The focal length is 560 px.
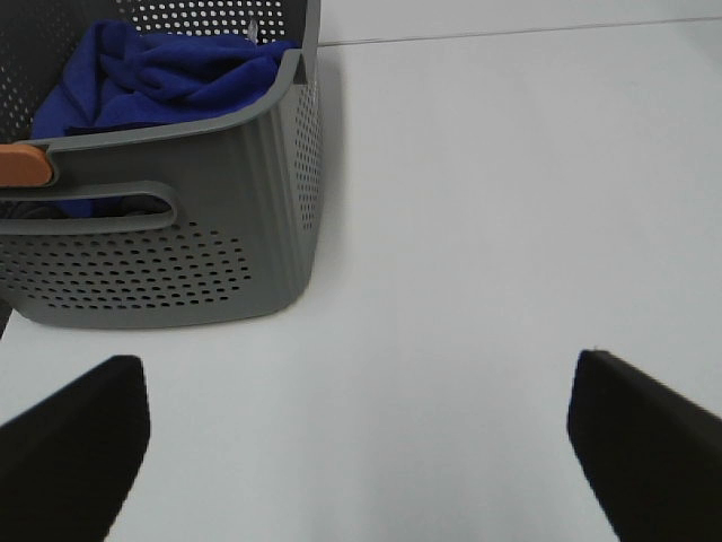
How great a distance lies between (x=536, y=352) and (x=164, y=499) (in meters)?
0.265

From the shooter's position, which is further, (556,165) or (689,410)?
(556,165)

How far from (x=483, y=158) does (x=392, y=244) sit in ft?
0.468

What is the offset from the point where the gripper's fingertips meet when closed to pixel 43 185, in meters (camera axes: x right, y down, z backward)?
(-0.165, -0.063, -0.173)

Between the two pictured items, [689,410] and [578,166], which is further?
[578,166]

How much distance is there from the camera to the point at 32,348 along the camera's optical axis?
0.418m

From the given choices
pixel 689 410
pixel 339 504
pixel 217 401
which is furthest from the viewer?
pixel 217 401

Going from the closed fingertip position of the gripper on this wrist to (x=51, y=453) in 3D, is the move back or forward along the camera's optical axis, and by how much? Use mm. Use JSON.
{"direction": "back", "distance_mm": 36}

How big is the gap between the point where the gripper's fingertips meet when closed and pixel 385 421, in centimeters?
26.5

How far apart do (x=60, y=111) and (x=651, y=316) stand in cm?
50.7

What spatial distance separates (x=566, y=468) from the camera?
1.138 ft

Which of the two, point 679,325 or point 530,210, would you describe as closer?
point 679,325

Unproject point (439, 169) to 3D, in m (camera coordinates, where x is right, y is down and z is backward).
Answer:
(0.077, -0.073, -0.533)

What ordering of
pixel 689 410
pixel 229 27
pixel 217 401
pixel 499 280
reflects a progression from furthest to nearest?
pixel 229 27 → pixel 499 280 → pixel 217 401 → pixel 689 410

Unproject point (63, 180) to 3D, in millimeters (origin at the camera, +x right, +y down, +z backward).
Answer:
(-155, -35, -295)

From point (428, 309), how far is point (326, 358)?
0.087 m

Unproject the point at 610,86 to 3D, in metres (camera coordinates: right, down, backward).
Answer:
(0.275, -0.174, -0.612)

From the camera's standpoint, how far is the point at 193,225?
13.28 inches

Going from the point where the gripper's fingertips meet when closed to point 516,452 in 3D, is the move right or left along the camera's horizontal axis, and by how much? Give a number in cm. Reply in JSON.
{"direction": "right", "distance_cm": 9.9}

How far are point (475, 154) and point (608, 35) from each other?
285 millimetres

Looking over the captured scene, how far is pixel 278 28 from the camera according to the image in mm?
609

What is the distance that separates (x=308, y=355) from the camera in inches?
16.01

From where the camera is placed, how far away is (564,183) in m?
0.514

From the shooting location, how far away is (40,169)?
280mm

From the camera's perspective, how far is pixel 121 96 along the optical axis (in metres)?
0.500

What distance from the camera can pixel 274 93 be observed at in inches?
11.58

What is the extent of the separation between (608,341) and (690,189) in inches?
7.69
